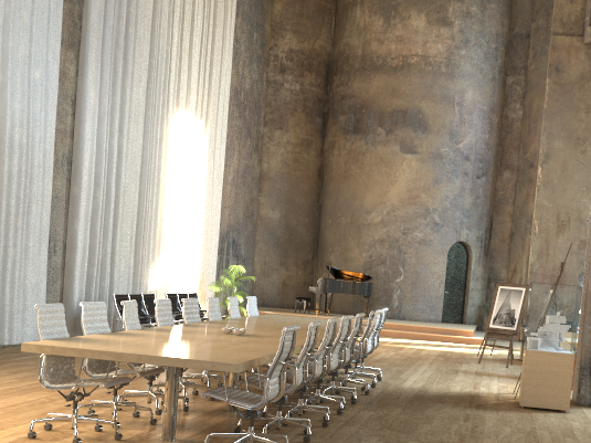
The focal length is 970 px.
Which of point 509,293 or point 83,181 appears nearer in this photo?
point 83,181

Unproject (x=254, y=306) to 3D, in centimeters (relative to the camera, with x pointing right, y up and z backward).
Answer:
(-58, -122, -1397)

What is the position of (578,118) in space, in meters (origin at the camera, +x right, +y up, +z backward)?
(5.59, 2.03, -19.18)

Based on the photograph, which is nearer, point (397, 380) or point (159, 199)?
point (397, 380)

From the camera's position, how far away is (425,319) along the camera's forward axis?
26113 mm

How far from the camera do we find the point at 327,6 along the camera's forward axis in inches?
1124

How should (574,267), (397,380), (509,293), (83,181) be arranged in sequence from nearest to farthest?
(397,380) < (83,181) < (509,293) < (574,267)

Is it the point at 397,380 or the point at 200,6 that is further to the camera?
the point at 200,6

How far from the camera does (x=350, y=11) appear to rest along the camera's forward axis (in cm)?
2772

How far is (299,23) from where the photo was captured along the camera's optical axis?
27889 mm

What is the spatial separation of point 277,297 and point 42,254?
13.3 m

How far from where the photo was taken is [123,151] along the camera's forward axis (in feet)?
56.9

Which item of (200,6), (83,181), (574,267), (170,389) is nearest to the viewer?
(170,389)

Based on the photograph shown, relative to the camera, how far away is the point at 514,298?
17616 mm

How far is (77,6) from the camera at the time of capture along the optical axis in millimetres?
15932

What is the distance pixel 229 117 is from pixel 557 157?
846cm

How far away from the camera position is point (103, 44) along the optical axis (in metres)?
16.6

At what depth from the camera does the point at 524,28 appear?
27.9 meters

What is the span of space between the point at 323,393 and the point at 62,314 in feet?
12.0

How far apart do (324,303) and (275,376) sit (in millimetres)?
17965

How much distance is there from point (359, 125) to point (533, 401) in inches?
644

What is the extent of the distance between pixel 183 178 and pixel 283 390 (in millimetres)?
13294

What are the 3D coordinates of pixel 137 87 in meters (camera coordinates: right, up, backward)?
(-2.75, 2.31, -17.96)
